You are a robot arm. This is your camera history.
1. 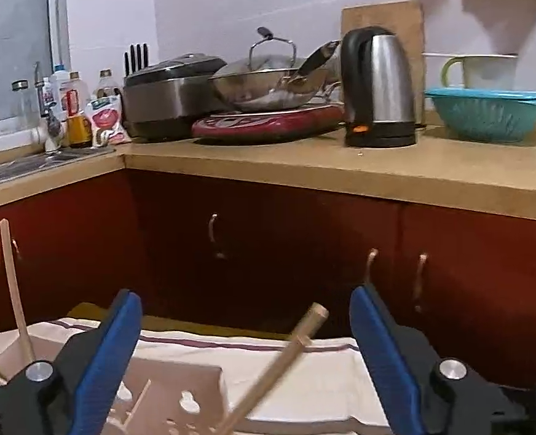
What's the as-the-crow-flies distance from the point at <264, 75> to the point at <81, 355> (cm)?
83.4 centimeters.
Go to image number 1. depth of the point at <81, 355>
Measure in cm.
8.2 centimeters.
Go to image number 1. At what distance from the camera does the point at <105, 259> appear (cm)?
93.3 centimeters.
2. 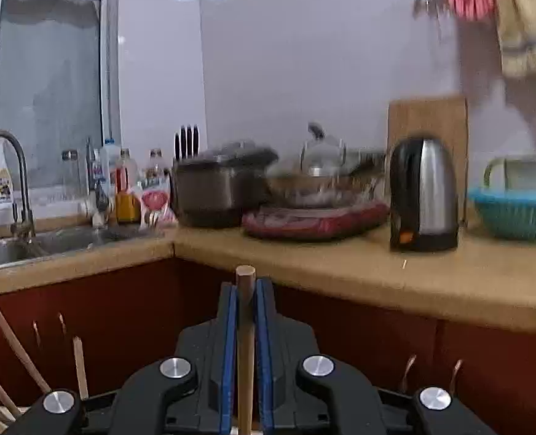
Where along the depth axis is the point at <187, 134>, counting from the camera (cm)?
132.9 centimeters.
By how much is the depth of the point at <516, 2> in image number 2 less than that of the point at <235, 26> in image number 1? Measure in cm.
60.0 centimeters.
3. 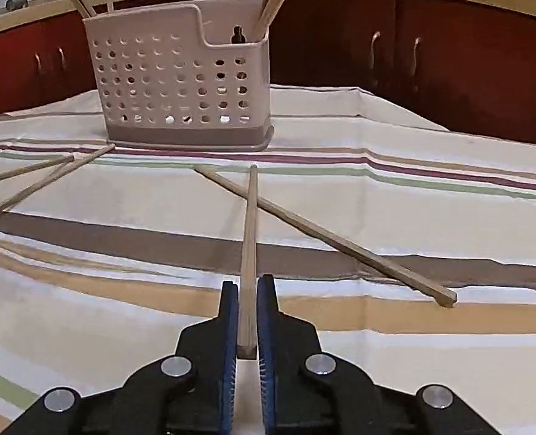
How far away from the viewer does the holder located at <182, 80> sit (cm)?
33.1 centimeters.
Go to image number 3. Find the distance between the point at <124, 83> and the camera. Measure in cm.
34.4 centimeters.
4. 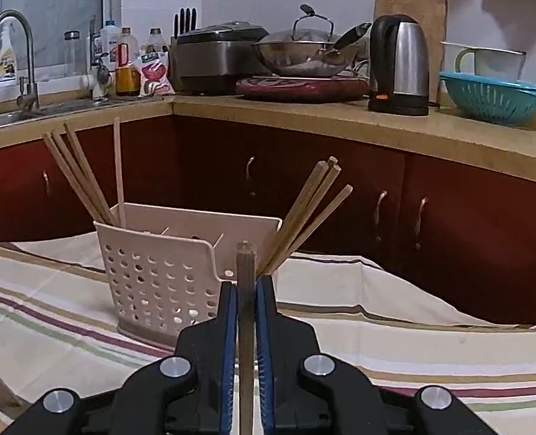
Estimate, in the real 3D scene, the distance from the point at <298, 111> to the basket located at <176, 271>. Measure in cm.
56.0 centimeters.
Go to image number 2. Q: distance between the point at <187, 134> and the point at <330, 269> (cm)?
86.9 centimeters.
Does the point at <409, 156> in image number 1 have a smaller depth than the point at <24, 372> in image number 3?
No.
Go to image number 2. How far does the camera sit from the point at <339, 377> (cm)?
7.8 centimeters.
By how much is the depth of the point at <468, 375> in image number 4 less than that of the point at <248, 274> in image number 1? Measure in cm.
42.3 centimeters.
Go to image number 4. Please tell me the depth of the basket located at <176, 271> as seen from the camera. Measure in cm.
34.5 centimeters.
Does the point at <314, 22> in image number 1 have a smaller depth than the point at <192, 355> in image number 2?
No.
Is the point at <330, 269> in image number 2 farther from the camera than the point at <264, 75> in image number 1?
No.
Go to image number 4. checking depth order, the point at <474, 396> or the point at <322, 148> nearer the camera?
The point at <474, 396>.
